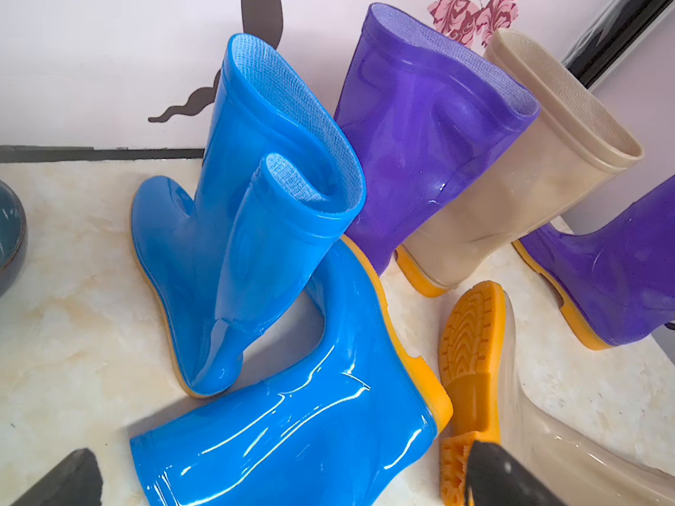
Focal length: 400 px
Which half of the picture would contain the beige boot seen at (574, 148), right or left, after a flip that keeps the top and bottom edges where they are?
Left
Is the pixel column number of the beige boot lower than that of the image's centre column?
No
